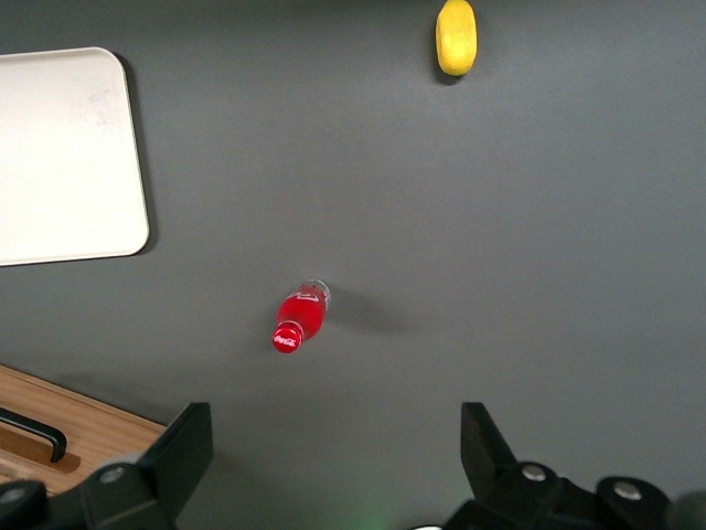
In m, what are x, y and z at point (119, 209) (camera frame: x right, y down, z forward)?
(-0.329, -0.078, 0.584)

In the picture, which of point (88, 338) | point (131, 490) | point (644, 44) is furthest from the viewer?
point (88, 338)

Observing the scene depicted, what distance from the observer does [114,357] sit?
61.5 cm

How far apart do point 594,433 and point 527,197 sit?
14.43 inches

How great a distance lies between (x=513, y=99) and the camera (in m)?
0.56

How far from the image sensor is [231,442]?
63.2 cm

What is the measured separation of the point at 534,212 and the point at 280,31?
0.41 metres

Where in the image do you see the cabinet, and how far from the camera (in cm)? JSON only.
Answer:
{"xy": [99, 425], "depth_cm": 57.8}

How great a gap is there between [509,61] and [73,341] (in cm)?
72.1

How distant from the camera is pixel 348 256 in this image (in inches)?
23.26

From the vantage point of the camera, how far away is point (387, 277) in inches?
23.41

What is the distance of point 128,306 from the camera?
0.60 m

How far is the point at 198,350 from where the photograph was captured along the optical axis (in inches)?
24.13

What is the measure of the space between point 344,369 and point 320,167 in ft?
0.94

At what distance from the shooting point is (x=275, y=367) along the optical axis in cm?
61.5

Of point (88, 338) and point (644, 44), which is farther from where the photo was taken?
point (88, 338)

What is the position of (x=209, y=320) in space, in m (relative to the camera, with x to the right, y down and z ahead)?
(-0.213, 0.079, 0.606)

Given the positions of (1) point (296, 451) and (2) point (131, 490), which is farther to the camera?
(1) point (296, 451)
